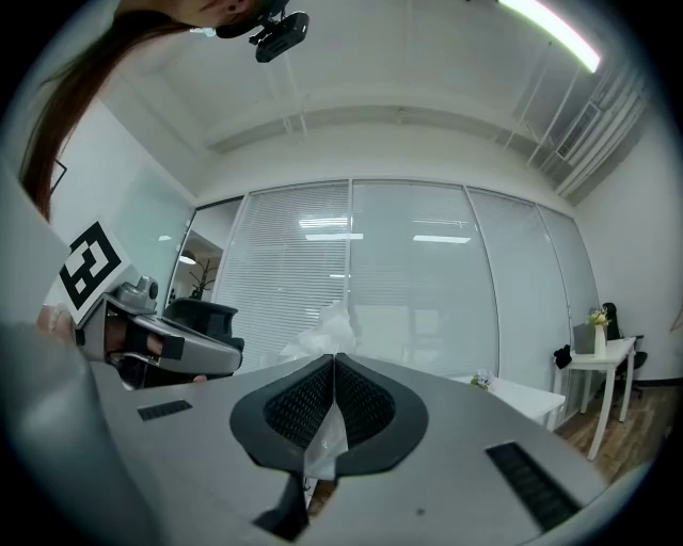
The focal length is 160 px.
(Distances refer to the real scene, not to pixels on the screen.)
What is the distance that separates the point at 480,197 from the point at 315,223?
1498 millimetres

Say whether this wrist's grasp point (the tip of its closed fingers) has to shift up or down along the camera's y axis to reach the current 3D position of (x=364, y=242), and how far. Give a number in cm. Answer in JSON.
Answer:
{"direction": "up", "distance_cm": 26.9}

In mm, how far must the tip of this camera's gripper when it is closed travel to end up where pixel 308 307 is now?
943

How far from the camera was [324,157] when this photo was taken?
1.417 m

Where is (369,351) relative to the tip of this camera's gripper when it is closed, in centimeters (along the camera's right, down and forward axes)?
(17.6, 40.9, 78.4)

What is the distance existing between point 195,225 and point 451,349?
267.4 centimetres

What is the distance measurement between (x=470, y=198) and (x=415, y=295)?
40.66 inches

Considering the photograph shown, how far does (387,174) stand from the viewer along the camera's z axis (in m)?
1.260

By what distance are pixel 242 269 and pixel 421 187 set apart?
5.343 feet

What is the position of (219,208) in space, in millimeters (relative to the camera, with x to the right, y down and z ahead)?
(-1395, -744, 1522)

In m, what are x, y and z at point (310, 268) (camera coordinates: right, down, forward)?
(-0.214, -0.035, 1.099)

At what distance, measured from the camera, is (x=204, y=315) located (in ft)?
1.626

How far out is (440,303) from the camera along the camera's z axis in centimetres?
91.7

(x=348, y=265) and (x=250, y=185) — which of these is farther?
(x=250, y=185)

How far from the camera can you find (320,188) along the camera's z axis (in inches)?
52.31

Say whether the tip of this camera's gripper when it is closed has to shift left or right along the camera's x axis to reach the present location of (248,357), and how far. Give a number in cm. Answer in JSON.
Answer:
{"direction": "left", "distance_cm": 62.3}

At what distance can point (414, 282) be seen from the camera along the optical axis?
0.983 metres

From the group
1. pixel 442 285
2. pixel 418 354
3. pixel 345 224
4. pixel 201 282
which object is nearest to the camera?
pixel 418 354

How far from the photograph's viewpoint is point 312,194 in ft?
4.318

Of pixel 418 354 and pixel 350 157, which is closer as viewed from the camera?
pixel 418 354

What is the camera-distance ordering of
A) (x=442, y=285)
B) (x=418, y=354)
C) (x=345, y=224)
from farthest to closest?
1. (x=345, y=224)
2. (x=442, y=285)
3. (x=418, y=354)

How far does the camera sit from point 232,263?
118.6 centimetres

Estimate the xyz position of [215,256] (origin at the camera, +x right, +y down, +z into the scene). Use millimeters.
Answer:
(-1552, -208, 1691)

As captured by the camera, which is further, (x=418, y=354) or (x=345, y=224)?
(x=345, y=224)

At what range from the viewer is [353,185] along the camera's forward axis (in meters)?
1.293

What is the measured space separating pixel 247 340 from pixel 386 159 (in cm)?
192.4

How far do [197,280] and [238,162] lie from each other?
5.218ft
